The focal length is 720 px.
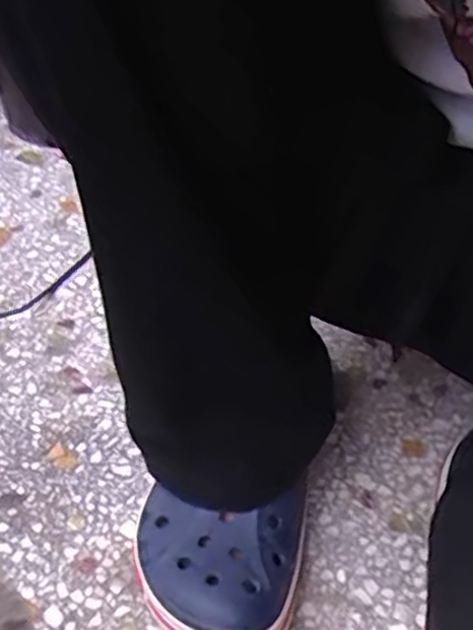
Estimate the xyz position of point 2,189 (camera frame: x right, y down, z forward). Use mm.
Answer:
(-262, -140, 807)

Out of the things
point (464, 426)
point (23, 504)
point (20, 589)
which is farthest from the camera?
point (464, 426)

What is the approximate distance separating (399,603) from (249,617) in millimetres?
134

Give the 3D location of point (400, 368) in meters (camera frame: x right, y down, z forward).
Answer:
(0.147, 0.050, 0.664)

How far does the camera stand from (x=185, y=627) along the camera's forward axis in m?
0.425

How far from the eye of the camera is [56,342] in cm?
65.5

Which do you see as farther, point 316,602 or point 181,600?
point 316,602

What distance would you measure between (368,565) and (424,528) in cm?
5.7

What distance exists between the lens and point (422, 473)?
585mm

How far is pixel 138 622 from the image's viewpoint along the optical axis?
1.563 ft

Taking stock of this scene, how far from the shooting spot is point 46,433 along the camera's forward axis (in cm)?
58.2

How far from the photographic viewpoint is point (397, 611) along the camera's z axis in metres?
0.500

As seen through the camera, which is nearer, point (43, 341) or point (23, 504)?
point (23, 504)

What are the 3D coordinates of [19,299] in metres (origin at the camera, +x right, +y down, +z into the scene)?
(-0.209, -0.015, 0.688)

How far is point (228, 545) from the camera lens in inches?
18.01

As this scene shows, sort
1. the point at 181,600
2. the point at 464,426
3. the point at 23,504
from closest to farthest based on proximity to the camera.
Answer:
1. the point at 181,600
2. the point at 23,504
3. the point at 464,426

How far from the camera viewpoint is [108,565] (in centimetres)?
50.5

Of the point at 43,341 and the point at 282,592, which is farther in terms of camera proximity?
the point at 43,341

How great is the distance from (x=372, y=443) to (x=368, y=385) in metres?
0.064

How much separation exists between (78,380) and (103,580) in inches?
7.47

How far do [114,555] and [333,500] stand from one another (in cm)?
17.6

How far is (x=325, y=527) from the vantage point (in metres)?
0.544

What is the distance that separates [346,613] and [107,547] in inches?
6.98
